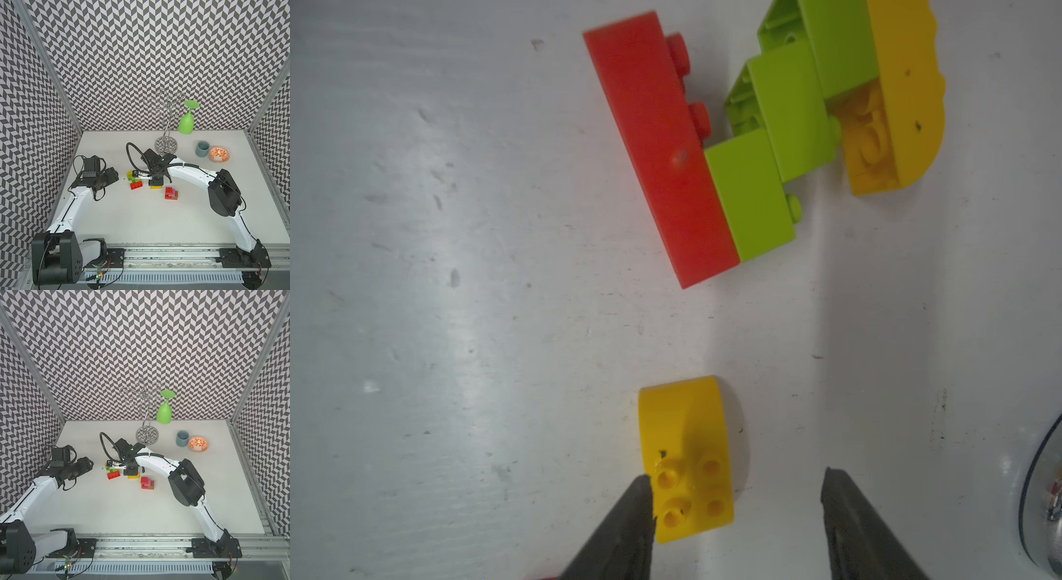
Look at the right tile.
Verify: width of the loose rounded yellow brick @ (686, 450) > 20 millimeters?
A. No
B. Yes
B
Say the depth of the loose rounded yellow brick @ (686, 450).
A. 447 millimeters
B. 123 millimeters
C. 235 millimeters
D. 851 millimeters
B
